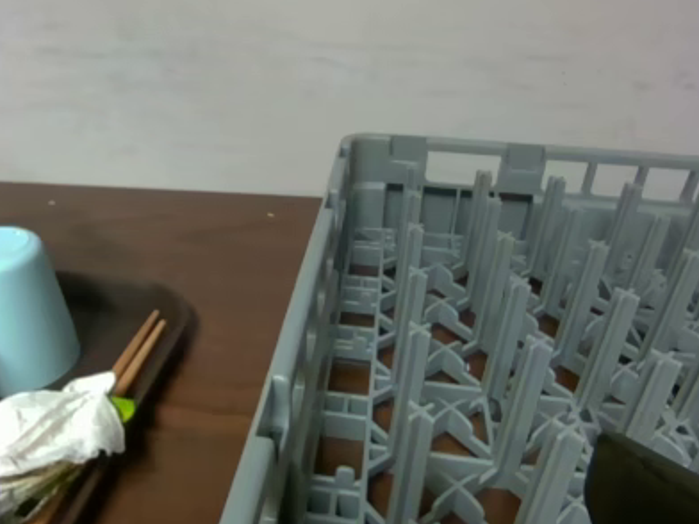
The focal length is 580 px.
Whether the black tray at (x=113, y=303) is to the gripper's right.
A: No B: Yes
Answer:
A: No
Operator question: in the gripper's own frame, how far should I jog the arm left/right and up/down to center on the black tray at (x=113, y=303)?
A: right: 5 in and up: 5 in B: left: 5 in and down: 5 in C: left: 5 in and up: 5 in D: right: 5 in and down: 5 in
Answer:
B: left: 5 in and down: 5 in
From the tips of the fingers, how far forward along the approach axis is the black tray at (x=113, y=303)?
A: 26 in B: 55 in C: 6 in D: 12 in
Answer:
D: 12 in
